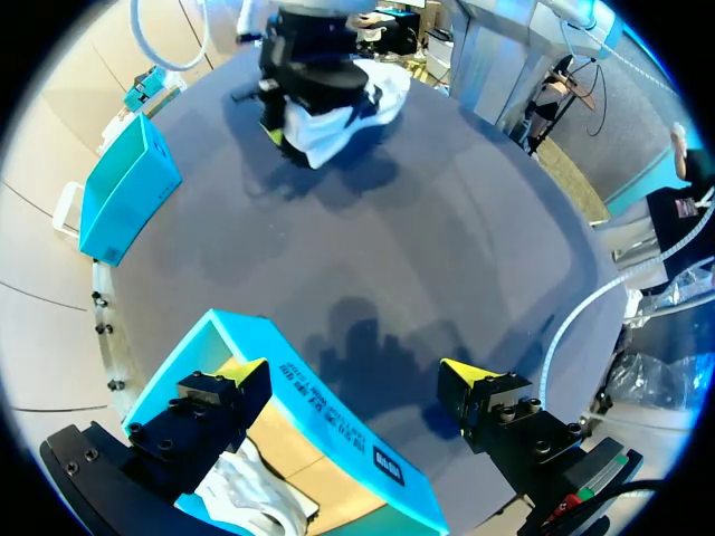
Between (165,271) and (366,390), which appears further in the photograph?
(165,271)

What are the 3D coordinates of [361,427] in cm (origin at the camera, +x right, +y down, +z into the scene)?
(0.8, 20.8, 27.1)

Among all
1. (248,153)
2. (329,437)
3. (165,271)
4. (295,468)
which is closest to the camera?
(329,437)

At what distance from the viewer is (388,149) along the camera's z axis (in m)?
0.40

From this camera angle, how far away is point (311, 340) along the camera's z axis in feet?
1.07

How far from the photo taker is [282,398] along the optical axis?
184 millimetres

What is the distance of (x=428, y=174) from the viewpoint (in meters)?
0.39

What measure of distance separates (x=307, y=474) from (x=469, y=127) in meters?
0.75

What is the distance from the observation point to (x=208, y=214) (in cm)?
38.8

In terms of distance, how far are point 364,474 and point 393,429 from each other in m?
0.13

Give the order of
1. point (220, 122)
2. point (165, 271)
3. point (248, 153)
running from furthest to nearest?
point (220, 122), point (248, 153), point (165, 271)

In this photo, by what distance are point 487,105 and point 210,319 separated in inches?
39.75

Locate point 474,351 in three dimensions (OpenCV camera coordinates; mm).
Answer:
(178, 117, 310)

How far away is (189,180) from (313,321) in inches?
17.34

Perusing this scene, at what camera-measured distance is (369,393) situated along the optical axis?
0.995ft

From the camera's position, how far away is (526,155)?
398 millimetres

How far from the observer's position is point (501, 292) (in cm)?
32.9

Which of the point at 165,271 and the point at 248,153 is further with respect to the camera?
the point at 248,153

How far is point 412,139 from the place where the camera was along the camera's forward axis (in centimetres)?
40.9

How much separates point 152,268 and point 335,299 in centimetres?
41.2

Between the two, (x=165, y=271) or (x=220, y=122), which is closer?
(x=165, y=271)

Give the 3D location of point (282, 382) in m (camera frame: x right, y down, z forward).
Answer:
(-0.073, 0.109, 0.210)

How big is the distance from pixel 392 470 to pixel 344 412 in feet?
0.34
